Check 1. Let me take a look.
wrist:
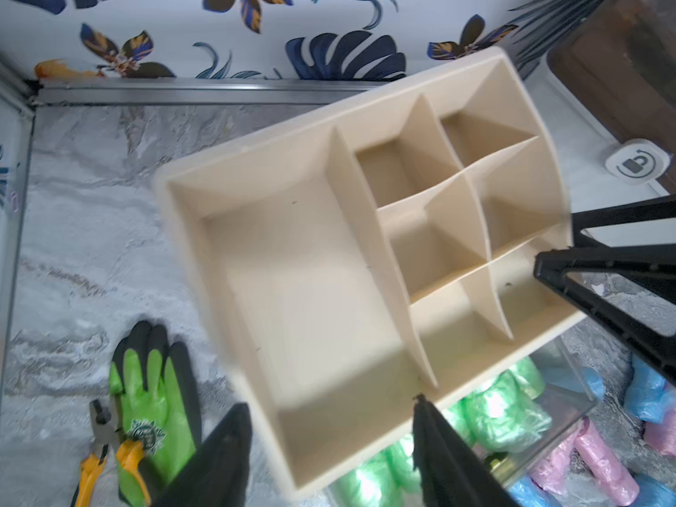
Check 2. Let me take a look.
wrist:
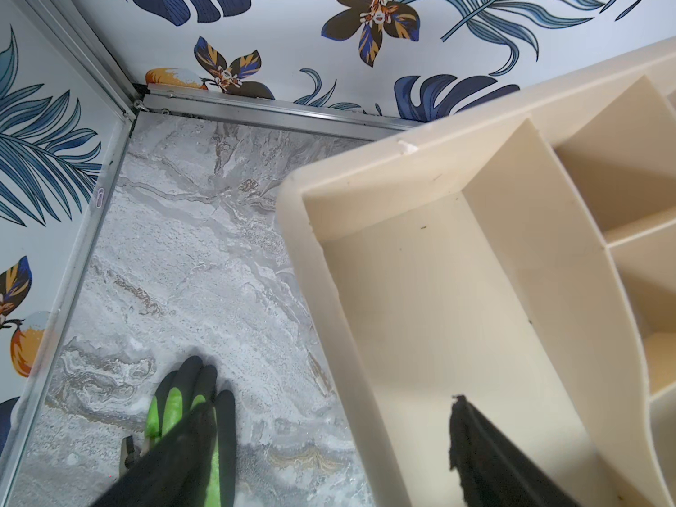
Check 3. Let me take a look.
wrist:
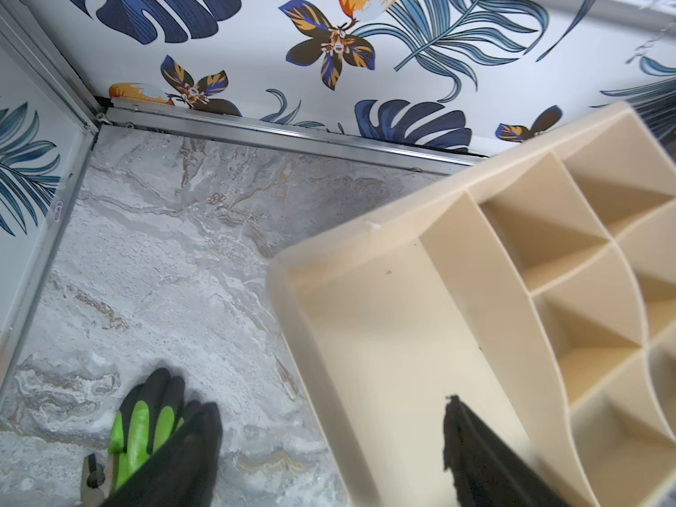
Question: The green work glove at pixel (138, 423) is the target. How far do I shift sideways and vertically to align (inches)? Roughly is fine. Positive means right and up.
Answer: -8, -8

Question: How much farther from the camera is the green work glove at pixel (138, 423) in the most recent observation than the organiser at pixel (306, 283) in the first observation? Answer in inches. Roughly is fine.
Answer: 5

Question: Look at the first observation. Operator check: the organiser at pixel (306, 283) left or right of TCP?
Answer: left

